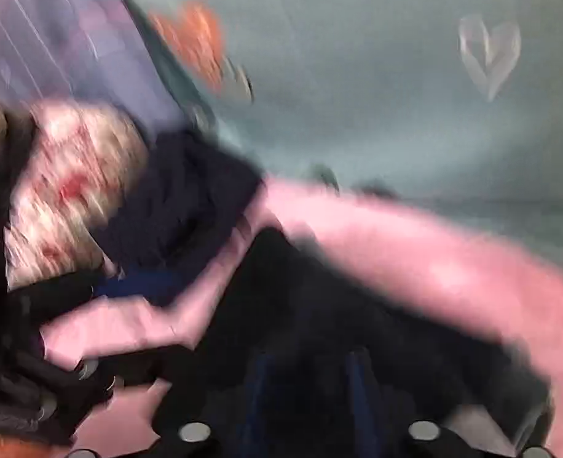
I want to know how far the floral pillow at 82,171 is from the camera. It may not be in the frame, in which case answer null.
Around 21.4 inches
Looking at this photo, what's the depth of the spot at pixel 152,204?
Around 19.4 inches
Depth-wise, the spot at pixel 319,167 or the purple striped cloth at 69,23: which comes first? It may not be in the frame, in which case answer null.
The spot at pixel 319,167
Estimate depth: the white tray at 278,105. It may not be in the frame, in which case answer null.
null
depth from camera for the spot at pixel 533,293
Around 9.2 inches
